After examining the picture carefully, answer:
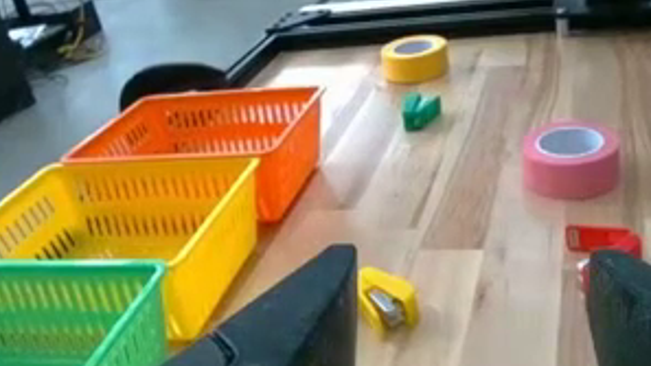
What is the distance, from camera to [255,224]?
44.3cm

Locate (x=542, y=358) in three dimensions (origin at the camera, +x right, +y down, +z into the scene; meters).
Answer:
(0.099, 0.080, 0.316)

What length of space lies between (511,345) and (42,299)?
23.2cm

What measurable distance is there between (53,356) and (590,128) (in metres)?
0.340

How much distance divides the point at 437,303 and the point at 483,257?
45 mm

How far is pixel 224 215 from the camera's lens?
1.291ft

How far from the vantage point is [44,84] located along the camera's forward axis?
403.6cm

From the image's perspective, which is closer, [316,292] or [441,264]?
[316,292]

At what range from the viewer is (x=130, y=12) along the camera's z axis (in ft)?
16.854

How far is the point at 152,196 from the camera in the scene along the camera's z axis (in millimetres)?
468

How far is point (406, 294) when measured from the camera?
13.92 inches

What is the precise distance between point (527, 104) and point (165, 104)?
285 millimetres

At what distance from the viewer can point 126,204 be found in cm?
47.7

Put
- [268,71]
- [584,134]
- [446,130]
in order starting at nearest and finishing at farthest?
[584,134] → [446,130] → [268,71]

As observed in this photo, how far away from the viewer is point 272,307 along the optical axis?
0.084 metres

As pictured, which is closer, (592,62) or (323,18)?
(592,62)

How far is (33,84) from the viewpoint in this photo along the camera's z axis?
407.8 centimetres

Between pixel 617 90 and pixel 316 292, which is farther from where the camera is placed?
pixel 617 90

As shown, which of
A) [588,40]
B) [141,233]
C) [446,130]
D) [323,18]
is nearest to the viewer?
[141,233]

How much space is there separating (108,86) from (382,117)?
341.5 cm

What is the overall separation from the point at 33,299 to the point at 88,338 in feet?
0.109

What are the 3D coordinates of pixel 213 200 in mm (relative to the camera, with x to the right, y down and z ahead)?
(-68, 11, 454)

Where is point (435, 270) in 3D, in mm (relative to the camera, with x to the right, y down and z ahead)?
(62, 49, 393)
